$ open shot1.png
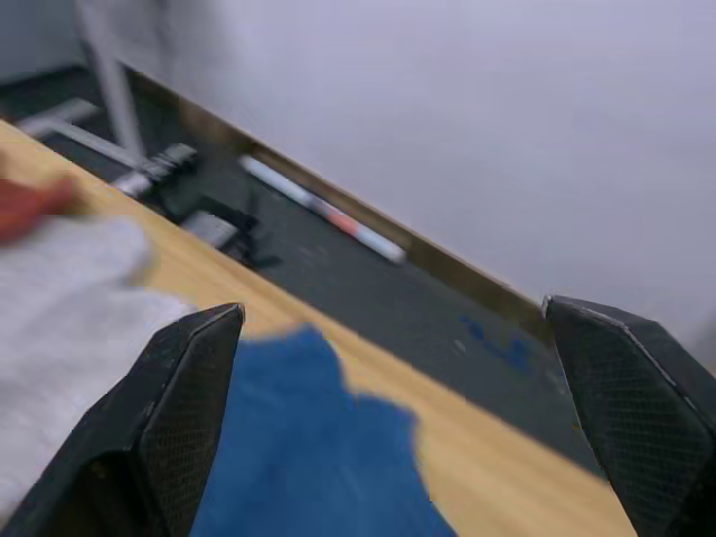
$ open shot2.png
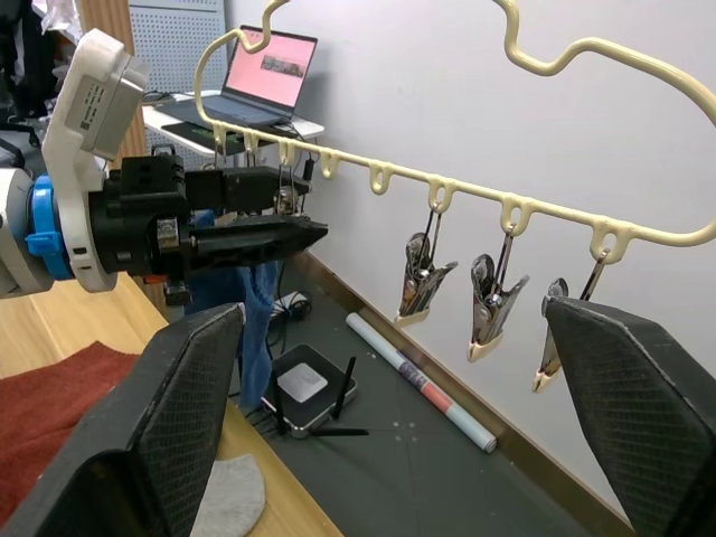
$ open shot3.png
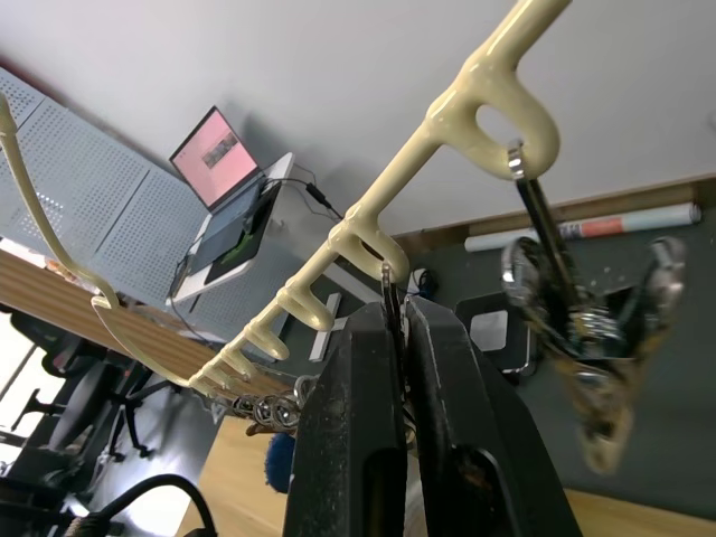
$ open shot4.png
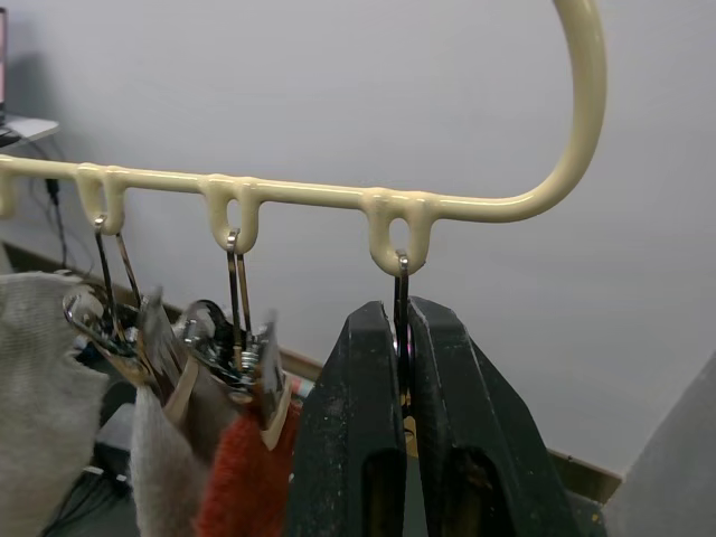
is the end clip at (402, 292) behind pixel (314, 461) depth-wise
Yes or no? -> Yes
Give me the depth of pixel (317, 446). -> 0.063 m
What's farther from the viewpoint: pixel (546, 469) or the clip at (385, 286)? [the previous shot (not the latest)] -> The clip at (385, 286)
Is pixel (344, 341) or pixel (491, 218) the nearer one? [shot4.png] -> Pixel (344, 341)
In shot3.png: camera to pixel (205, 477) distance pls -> 0.623 m
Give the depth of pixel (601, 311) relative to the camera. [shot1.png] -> 0.086 m
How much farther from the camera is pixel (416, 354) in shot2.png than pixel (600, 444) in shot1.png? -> 1.179 m
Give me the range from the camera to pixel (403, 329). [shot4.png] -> 0.092 m
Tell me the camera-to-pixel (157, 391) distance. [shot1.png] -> 0.065 m
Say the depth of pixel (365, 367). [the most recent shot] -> 0.073 m
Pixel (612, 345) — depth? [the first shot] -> 0.078 m
